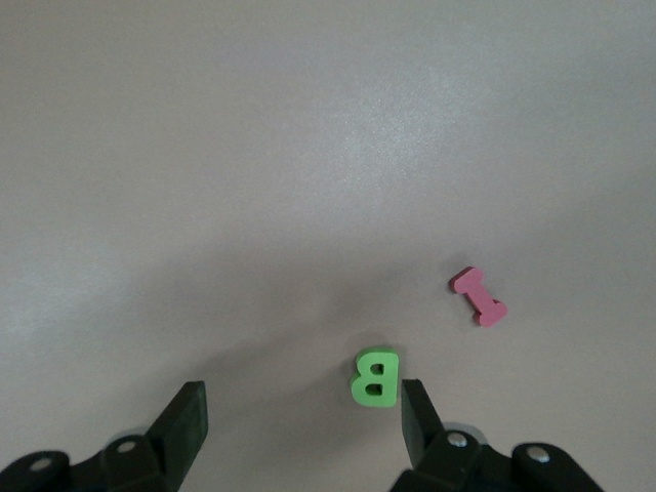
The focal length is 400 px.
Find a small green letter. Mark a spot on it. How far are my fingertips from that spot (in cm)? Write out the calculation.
Where the fingertips would meet: at (304, 392), depth ≈ 16.4 cm
Small green letter: at (374, 383), depth ≈ 21.5 cm
Forward = object depth - fingertip depth = 21.5 - 16.4 = 5.1 cm
Right of the fingertips ≈ 3.5 cm
Down from the fingertips ≈ 1.4 cm
Distance = √(forward² + right² + down²) = √(5.1² + 3.5² + 1.4²) = 6.3 cm
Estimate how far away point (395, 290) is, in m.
0.217
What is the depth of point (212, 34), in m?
0.203
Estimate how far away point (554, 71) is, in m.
0.205
